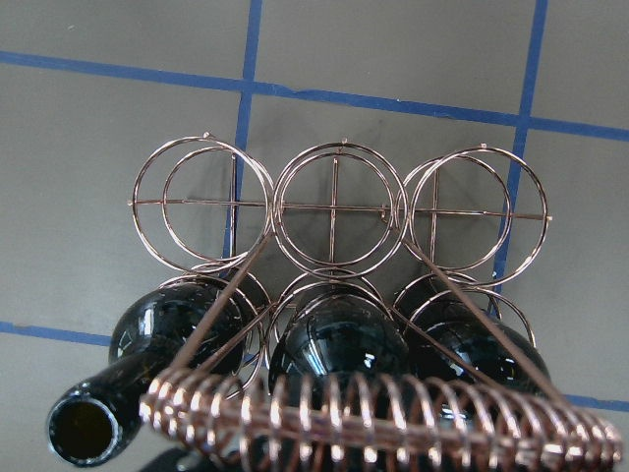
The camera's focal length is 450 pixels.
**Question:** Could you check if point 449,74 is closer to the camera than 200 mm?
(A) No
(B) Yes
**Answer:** A

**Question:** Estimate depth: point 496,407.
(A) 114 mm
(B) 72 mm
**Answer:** A

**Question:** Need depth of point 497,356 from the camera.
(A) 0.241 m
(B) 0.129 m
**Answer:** A

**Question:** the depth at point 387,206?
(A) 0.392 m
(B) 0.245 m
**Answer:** A

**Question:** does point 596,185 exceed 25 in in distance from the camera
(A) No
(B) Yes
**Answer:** A

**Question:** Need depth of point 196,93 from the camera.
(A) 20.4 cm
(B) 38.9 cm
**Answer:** B

